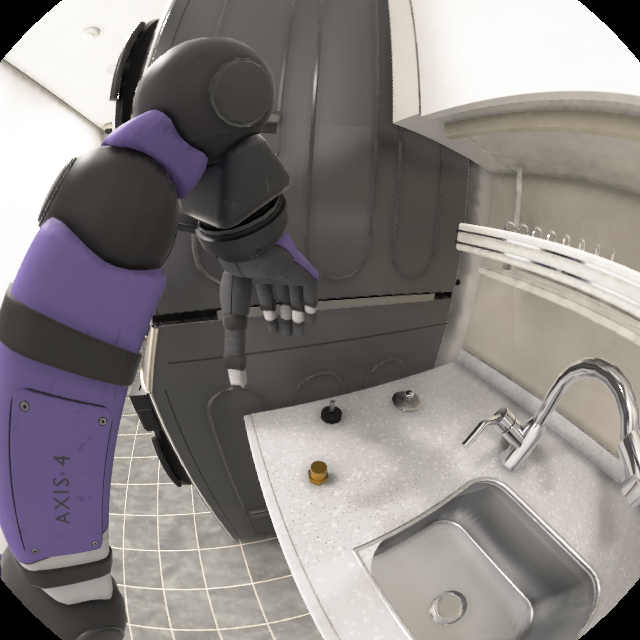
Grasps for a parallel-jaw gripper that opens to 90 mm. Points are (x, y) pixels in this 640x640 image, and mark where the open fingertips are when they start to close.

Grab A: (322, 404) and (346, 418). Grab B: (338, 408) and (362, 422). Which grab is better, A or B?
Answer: A

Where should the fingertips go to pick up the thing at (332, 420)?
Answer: [[315, 412], [347, 415]]

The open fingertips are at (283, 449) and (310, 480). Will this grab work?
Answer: No

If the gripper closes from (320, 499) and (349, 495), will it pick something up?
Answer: No

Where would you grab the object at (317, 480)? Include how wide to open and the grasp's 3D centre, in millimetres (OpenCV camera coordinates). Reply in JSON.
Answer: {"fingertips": [[301, 475], [335, 477]], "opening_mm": 50, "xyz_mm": [-3, 229, 312]}

